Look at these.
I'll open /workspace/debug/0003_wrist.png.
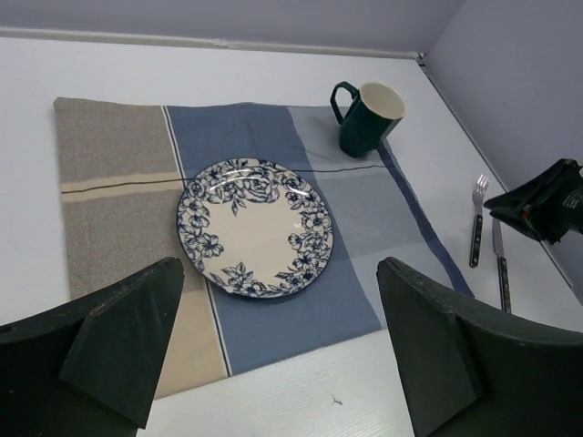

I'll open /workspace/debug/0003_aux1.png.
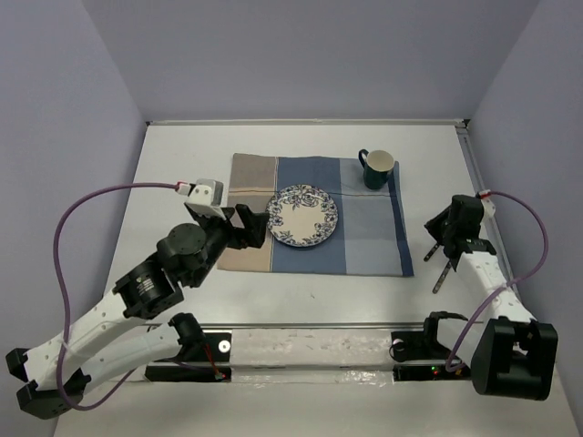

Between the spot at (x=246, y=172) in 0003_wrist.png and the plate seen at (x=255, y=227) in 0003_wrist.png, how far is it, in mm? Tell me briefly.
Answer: Close to 91 mm.
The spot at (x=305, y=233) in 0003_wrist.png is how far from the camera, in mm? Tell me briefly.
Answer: Looks like 514 mm.
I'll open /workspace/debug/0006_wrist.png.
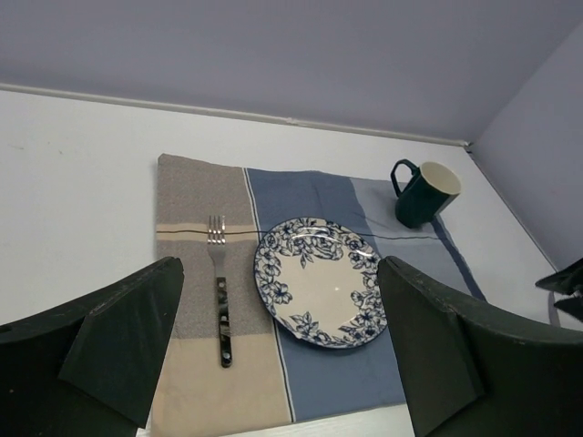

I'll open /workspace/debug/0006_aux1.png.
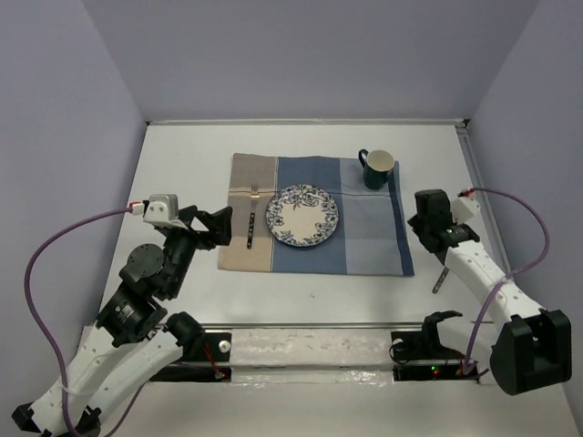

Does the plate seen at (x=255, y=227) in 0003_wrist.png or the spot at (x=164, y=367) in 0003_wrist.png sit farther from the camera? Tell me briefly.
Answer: The plate seen at (x=255, y=227) in 0003_wrist.png, it's more distant.
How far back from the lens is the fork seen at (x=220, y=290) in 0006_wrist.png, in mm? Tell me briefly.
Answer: Its depth is about 464 mm.
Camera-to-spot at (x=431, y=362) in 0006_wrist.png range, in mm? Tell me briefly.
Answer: Around 96 mm.
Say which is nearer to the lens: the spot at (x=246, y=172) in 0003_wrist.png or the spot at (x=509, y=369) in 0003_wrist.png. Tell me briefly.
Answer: The spot at (x=509, y=369) in 0003_wrist.png is closer to the camera.
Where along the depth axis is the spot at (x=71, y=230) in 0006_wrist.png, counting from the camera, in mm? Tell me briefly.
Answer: Around 461 mm.
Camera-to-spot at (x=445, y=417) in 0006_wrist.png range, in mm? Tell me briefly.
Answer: Depth: 87 mm.
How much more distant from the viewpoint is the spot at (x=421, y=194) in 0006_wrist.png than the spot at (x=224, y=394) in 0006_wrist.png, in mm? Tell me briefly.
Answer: 224 mm, approximately.
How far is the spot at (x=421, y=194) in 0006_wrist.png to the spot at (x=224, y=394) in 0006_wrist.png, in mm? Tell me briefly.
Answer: Around 442 mm, point to point.
